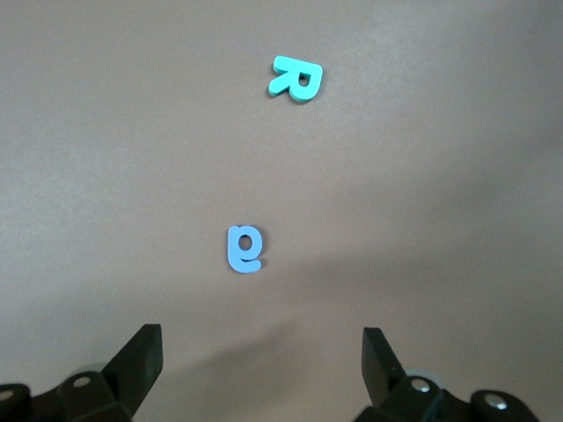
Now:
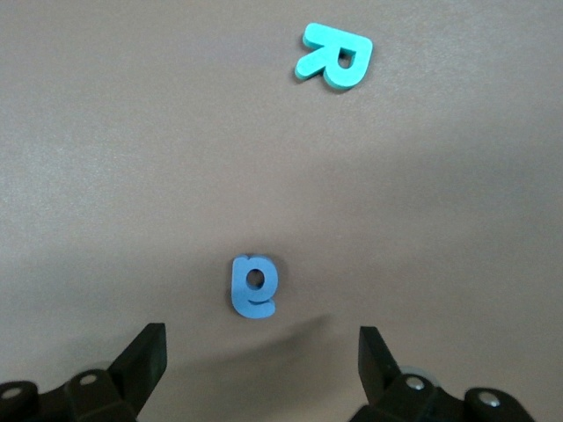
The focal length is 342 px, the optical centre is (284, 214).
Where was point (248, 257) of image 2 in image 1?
[239, 226]
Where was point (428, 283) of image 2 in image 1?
[376, 243]
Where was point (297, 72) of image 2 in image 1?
[270, 90]
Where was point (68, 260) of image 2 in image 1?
[103, 234]
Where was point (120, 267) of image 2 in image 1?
[143, 238]
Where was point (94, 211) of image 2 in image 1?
[123, 196]
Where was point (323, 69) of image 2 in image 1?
[288, 87]
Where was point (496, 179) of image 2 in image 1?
[421, 163]
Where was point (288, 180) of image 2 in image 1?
[266, 169]
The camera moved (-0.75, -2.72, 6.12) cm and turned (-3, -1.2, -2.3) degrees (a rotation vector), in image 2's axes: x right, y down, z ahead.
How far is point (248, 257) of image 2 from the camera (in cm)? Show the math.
In image 1: (239, 226)
Lens distortion: small
With the camera's turn undone = (239, 226) rotated by (3, 1.2, 2.3) degrees = (246, 206)
Disparity in y = 206 - 257 = -51 px
Pixels from centre = 206 - 214 = -8 px
Depth = (focal length * move down - pixels from centre * move ahead) / disparity = (342 * (-2.72) - (-8) * 6.12) / (-51) = (-930.24 - (-48.96)) / (-51) = -881.28 / (-51) = 17.3 cm
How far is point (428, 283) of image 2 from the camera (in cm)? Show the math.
In image 1: (376, 243)
Lens distortion: small
With the camera's turn undone = (376, 243) rotated by (3, 1.2, 2.3) degrees = (383, 229)
Disparity in y = 229 - 283 = -54 px
Pixels from centre = 229 - 214 = 15 px
Depth = (focal length * move down - pixels from centre * move ahead) / disparity = (342 * (-2.72) - 15 * 6.12) / (-54) = (-930.24 - 91.8) / (-54) = -1022.04 / (-54) = 18.9 cm
